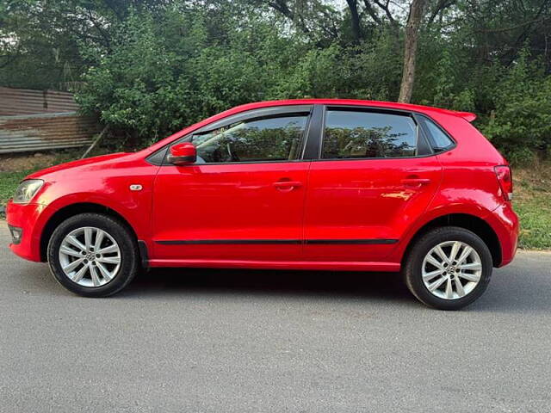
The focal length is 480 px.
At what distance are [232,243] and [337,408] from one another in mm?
1825

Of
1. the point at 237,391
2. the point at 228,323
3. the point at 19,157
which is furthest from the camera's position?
the point at 19,157

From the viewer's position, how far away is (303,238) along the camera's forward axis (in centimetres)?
415

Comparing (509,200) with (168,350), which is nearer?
(168,350)

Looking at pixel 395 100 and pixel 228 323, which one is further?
pixel 395 100

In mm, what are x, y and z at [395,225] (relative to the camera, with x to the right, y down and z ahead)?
(1025, 165, 4121)

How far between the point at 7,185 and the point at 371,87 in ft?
27.0

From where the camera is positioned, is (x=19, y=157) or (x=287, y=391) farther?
(x=19, y=157)

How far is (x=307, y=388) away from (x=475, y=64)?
11278 millimetres

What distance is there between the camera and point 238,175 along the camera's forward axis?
4129 millimetres

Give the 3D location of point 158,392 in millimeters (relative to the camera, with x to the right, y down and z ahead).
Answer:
(-679, 1086, 2812)

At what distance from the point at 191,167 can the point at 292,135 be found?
3.05ft

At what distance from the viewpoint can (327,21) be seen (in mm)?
15578

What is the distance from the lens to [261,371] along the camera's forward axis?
10.1ft

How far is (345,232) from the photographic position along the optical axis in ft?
13.6

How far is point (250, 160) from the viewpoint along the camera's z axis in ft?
13.9

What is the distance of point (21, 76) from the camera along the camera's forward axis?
12.3 meters

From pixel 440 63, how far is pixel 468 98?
1.11m

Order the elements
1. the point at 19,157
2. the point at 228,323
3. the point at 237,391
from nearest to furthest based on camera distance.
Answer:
the point at 237,391, the point at 228,323, the point at 19,157

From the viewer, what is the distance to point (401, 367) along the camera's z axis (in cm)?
318

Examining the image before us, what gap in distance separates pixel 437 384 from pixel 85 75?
10050 millimetres

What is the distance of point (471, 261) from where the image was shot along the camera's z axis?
4.14 meters

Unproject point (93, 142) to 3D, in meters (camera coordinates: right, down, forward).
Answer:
(-4.26, -1.50, 11.30)
